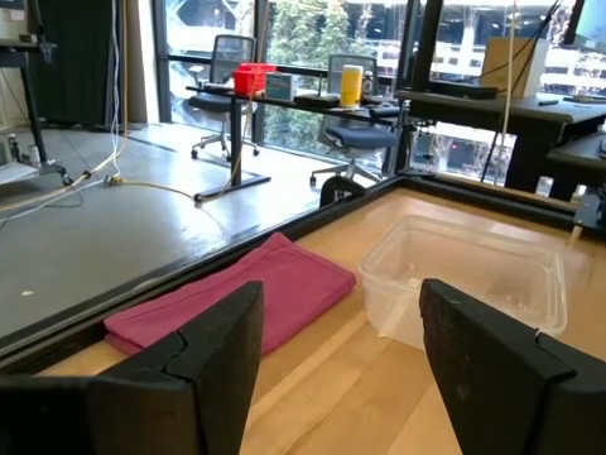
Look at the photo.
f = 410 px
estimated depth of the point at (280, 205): 315.0cm.
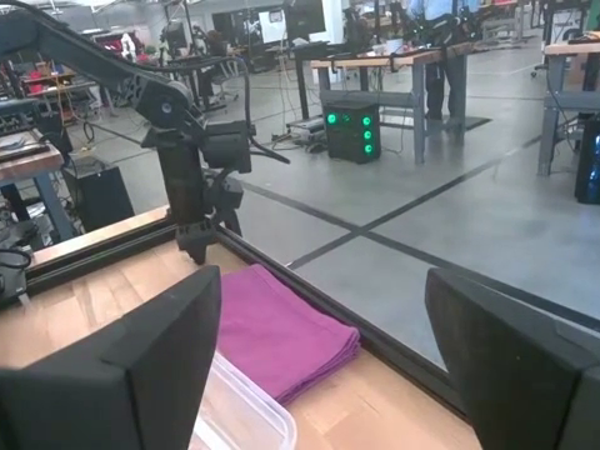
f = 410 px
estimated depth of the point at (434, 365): 38.7cm.
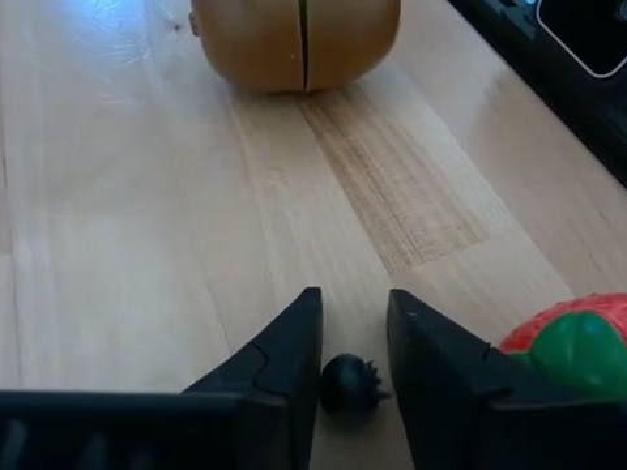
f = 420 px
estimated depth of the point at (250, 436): 3.6cm.
